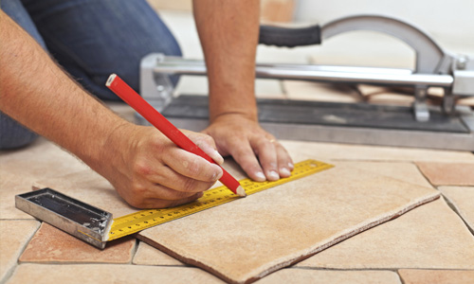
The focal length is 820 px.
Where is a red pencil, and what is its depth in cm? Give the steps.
Position in the image: (166, 127)
Endpoints: (108, 79), (246, 195)
Size in the image = √((246 - 108)² + (195 - 79)²) = 180 px
Real size ≈ 17.3 cm
Depth = focal length · real size / size in the image = 820 · 17.3 / 180 = 78.8 cm
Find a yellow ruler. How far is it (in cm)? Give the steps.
Position in the image: (205, 202)
Endpoints: (110, 232), (332, 166)
Size in the image = √((332 - 110)² + (232 - 166)²) = 232 px
Real size ≈ 24.3 cm
Depth = focal length · real size / size in the image = 820 · 24.3 / 232 = 85.9 cm
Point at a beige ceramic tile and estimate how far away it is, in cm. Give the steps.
Position in the image: (74, 249)
Endpoints: (27, 246), (132, 252)
Size in the image = √((132 - 27)² + (252 - 246)²) = 105 px
Real size ≈ 10.3 cm
Depth = focal length · real size / size in the image = 820 · 10.3 / 105 = 80.4 cm
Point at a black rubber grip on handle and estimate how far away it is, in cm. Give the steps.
Position in the image: (289, 36)
Endpoints: (259, 36), (320, 36)
Size in the image = 320 - 259 = 61 px
Real size ≈ 9.3 cm
Depth = focal length · real size / size in the image = 820 · 9.3 / 61 = 125.0 cm
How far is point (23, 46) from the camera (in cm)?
85.8
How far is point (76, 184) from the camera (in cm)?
95.2
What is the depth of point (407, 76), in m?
1.211
